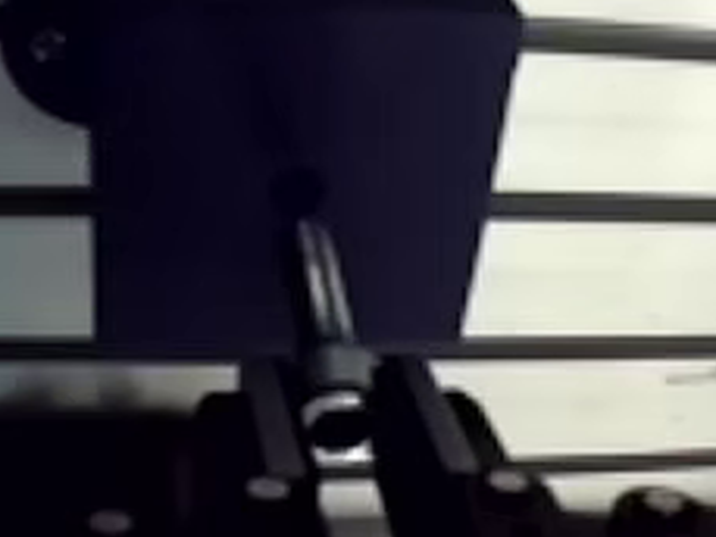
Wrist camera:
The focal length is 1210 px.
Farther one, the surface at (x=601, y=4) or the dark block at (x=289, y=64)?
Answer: The surface at (x=601, y=4) is further away.
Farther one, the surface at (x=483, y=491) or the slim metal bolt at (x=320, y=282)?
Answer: The slim metal bolt at (x=320, y=282) is further away.
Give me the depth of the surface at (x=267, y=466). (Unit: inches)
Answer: Somewhere near 5.6 inches.
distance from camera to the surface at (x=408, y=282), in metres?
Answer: Around 0.233 metres.
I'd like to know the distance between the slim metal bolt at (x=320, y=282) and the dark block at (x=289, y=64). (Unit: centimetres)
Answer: About 3.8 centimetres, straight-line.
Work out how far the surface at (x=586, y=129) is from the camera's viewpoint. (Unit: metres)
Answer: Approximately 0.304 metres.
